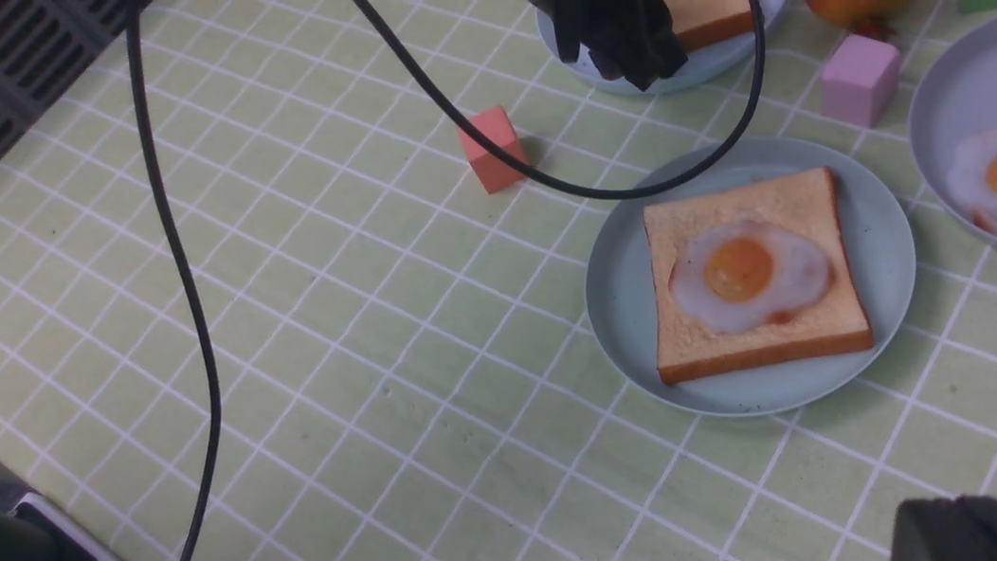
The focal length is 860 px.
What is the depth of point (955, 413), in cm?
44.3
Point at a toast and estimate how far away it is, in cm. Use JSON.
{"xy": [791, 202], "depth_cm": 50.5}
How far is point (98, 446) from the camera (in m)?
0.578
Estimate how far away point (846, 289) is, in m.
0.468
